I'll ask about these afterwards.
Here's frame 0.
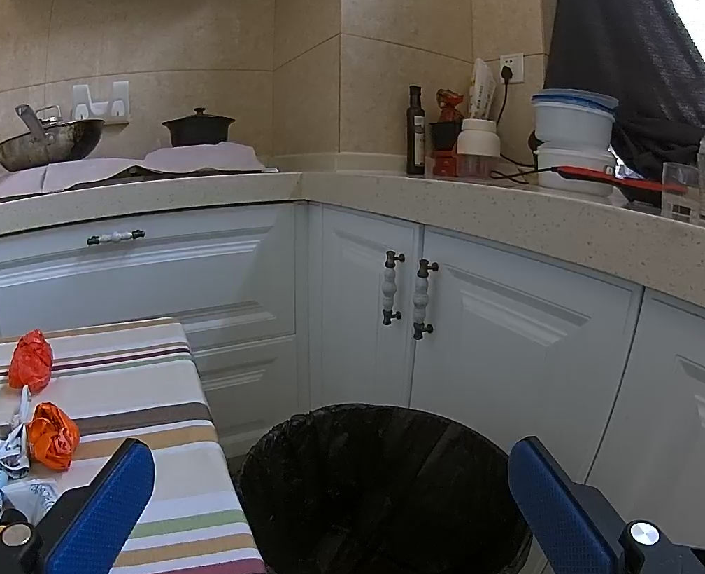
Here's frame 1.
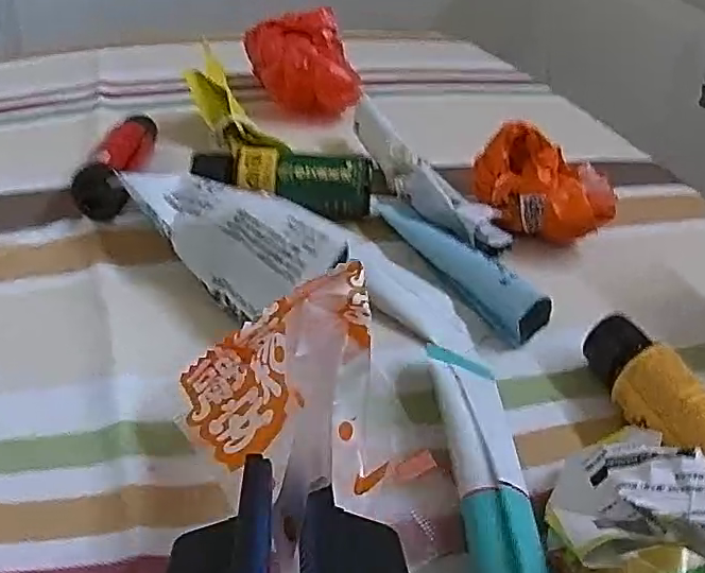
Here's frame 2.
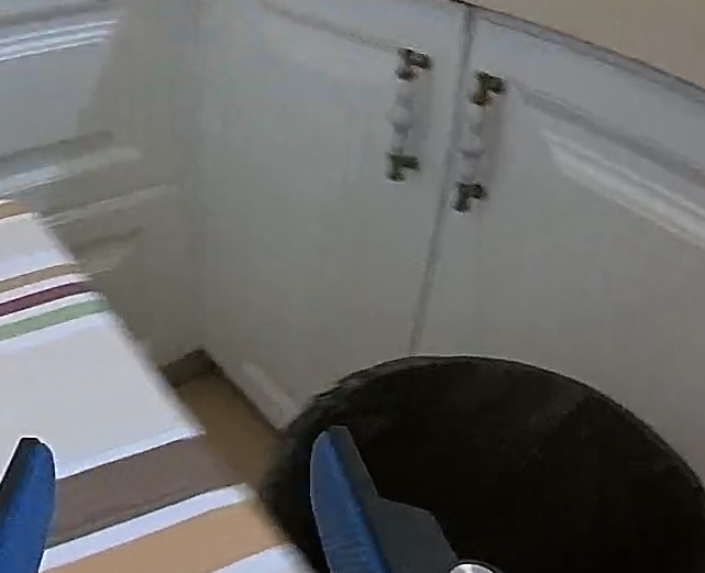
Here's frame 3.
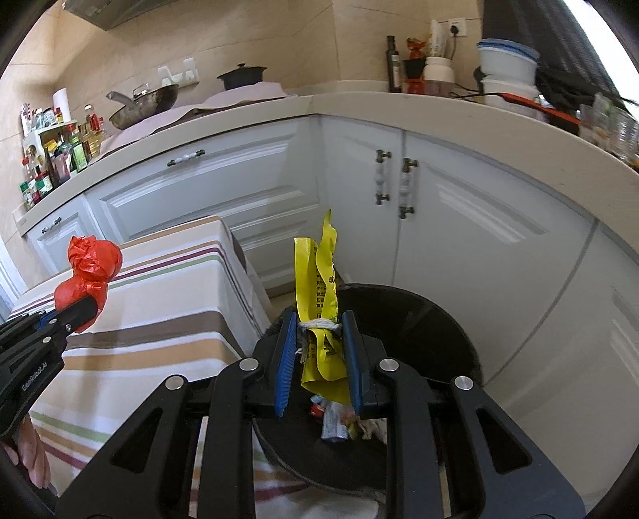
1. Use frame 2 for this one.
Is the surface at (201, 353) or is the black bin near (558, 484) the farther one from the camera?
The surface at (201, 353), by depth.
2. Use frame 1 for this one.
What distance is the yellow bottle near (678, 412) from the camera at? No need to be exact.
It's 16 centimetres away.
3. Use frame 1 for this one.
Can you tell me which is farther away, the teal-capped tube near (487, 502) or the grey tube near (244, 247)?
The grey tube sits farther back.
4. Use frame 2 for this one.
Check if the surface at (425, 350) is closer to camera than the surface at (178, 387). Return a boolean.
True
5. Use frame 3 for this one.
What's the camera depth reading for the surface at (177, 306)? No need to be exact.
I'd say 24 centimetres.
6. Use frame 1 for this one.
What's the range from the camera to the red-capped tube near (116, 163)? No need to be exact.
That's 23 centimetres.
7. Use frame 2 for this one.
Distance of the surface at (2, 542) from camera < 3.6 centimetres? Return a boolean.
False
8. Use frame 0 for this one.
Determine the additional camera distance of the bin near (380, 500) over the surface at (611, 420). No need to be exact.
The bin near (380, 500) is farther by 9 centimetres.
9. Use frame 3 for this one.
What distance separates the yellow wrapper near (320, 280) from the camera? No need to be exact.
That's 12 centimetres.
